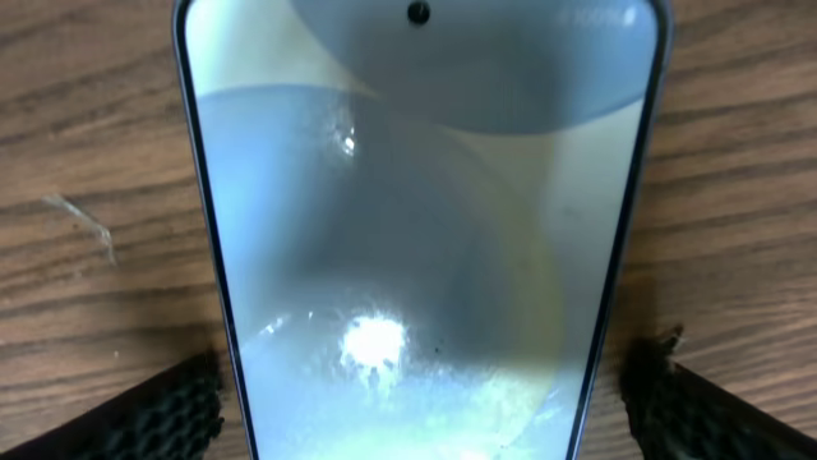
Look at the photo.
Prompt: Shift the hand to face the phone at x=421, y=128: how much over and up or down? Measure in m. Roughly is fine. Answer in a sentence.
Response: The alignment correction needed for the phone in the gripper's frame is 0.00m to the right and 0.06m up.

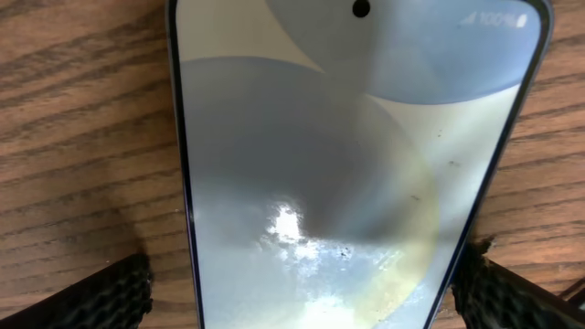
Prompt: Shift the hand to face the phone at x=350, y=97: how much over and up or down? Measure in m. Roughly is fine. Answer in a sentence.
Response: The alignment correction needed for the phone in the gripper's frame is 0.01m to the right and 0.06m up.

